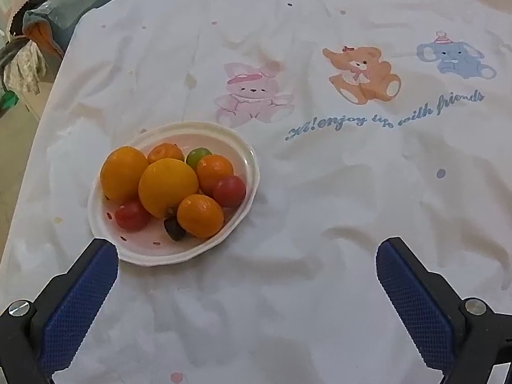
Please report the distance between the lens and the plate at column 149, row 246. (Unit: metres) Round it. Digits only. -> 0.30
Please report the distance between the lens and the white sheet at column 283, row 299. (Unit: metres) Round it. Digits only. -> 0.24
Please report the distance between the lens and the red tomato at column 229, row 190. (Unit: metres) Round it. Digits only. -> 0.30
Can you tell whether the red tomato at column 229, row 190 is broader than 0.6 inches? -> yep
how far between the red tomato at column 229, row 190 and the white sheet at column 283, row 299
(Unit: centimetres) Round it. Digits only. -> 11
